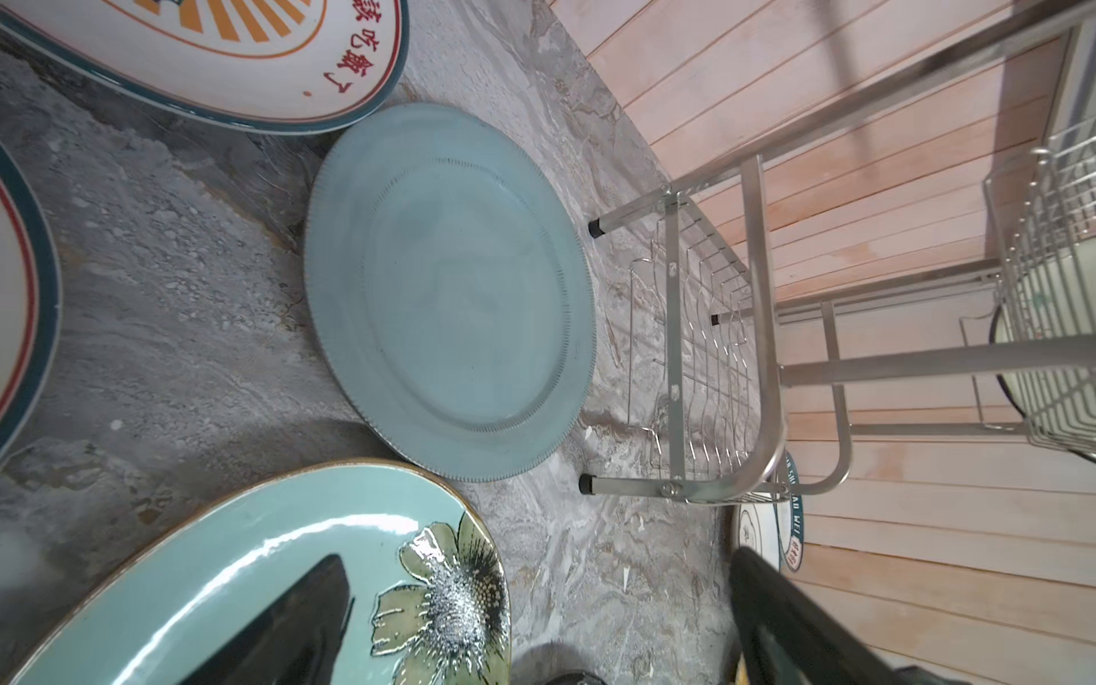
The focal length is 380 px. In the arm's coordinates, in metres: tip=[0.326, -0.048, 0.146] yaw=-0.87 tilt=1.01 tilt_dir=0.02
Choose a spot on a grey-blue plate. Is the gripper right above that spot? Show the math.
Grey-blue plate: pixel (447, 277)
Spot straight below the gripper: (345, 521)
Error right in the image ≈ 0.051 m
Error up in the image ≈ 0.133 m
Image right, in the arm's axes = (cos(yaw), sin(yaw)) = (cos(-0.87), sin(-0.87)) = (0.645, -0.764)
Image up, in the arm's axes = (-sin(yaw), cos(yaw)) = (0.764, 0.645)
Move = error right × image right + error up × image up = 0.051 × (0.645, -0.764) + 0.133 × (0.764, 0.645) = (0.135, 0.047) m
Goal = tip + move = (0.326, -0.048) + (0.135, 0.047) = (0.461, -0.001) m
Length of the move = √(0.135² + 0.047²) = 0.143 m
Lined up (within 0.02 m)? 0.143 ≥ 0.02, so no
